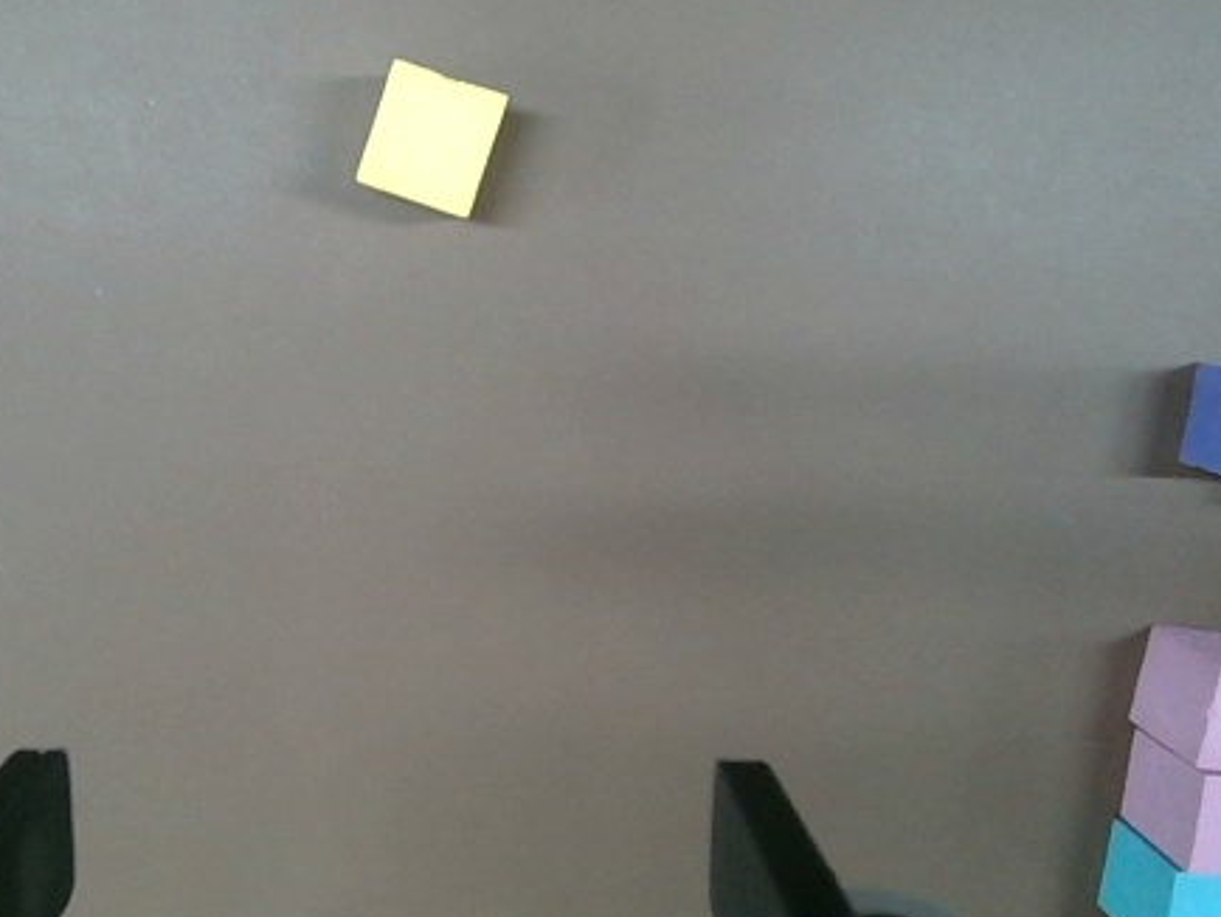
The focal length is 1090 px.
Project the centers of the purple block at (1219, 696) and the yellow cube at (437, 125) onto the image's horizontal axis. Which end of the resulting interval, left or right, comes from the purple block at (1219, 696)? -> Right
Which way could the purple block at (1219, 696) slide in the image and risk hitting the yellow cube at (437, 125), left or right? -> Left
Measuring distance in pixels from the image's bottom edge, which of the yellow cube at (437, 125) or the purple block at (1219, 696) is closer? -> The purple block
